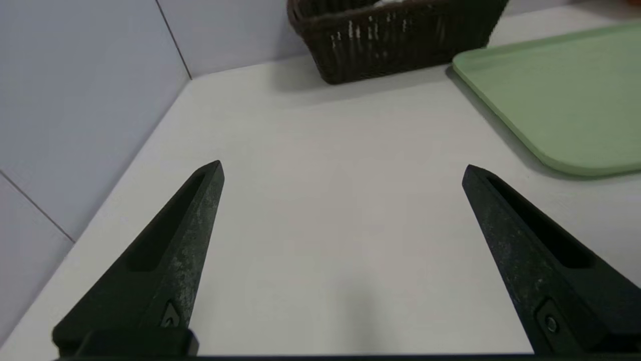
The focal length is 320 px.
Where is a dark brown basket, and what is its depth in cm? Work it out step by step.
Location: (368, 41)
Edge pixels: (305, 41), (487, 41)
Size in the image = 487 − 305 = 182 px
Physical size ≈ 24.5 cm
Distance = focal length × physical size ÷ size in the image = 320 × 24.5 ÷ 182 = 43.1 cm
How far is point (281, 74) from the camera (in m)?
0.537
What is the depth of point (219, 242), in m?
0.267
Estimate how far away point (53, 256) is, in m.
0.285
